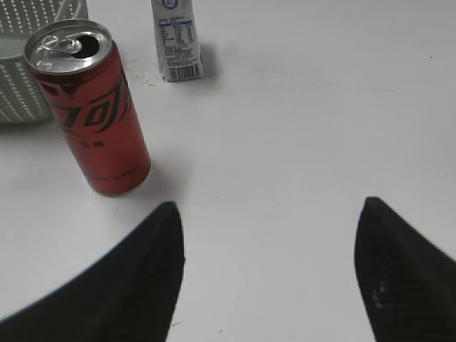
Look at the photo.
Locate the cola and estimate the distance from the camera (cm). Not visible? Then just say none.
Answer: (88,111), 28.6 cm
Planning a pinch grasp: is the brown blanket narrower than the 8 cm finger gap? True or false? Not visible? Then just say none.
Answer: none
